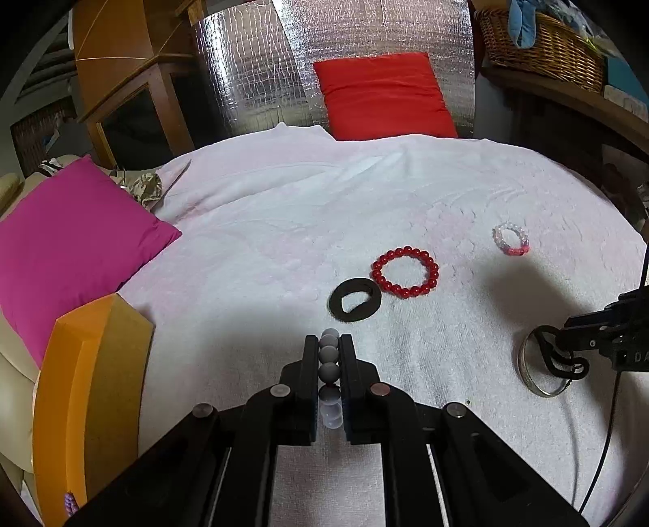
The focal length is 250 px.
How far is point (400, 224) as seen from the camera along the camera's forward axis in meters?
0.28

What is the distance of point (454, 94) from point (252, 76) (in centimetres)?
76.1

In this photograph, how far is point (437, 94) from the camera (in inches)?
23.11

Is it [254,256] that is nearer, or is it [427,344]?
[427,344]

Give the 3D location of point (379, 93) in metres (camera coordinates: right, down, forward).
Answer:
(0.167, -0.562, 0.593)

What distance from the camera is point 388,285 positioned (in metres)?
0.22

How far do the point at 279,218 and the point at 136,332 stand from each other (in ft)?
0.79

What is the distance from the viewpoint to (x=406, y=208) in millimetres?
298

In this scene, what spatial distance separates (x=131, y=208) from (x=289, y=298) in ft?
1.24

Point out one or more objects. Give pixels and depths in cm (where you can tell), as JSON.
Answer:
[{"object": "black ring", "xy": [355, 300]}, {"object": "wicker basket", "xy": [540, 45]}, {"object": "orange box", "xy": [89, 397]}, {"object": "bangle", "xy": [534, 386]}, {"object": "white towel", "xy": [284, 227], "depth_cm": 31.9}, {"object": "white beaded bracelet", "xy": [329, 365]}]

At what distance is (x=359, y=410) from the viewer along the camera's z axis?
0.07 m

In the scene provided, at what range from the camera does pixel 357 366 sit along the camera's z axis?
0.311 ft

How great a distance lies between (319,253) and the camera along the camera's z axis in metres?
0.27

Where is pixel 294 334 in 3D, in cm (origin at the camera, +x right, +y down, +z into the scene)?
(-2.5, 4.7, 20.6)

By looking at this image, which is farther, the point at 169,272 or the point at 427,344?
the point at 169,272

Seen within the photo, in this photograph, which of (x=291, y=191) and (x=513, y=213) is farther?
(x=291, y=191)

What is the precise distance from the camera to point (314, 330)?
0.674ft

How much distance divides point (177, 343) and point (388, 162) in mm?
443
